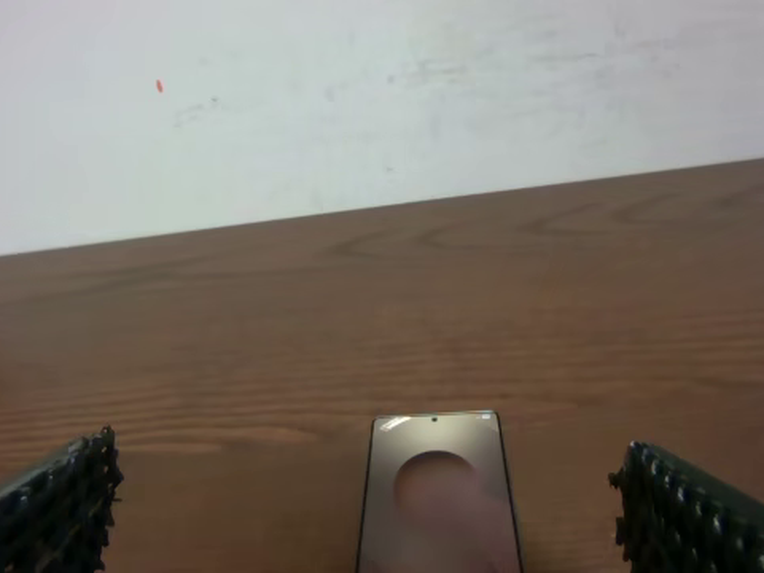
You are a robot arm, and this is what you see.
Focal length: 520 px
Query: How far must the end effector travel sideways and vertically to aim directly at the phone? Measure in m. Just the number. Use signs: + is left and up.
Result: -0.032, -0.152
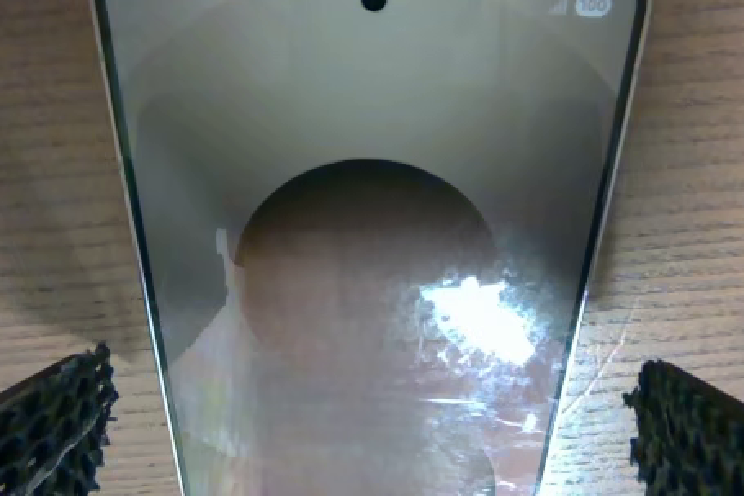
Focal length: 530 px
Query: How far must the end effector travel sideways and vertically to aim directly at the phone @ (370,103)? Measure in m. Just the number. Positive means left and up.
Result: +0.001, +0.048
